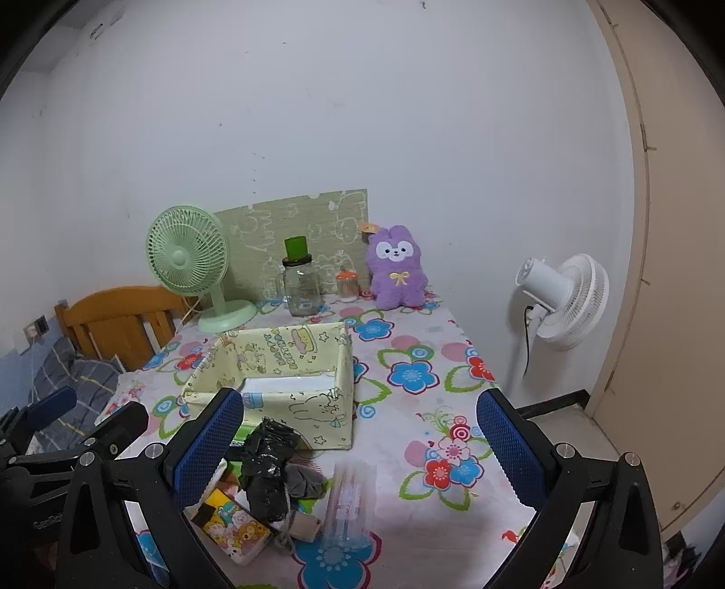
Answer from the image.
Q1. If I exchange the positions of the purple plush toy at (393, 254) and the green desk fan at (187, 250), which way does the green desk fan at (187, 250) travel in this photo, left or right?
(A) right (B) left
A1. A

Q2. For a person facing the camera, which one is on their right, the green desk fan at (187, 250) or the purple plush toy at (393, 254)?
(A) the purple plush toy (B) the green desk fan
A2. B

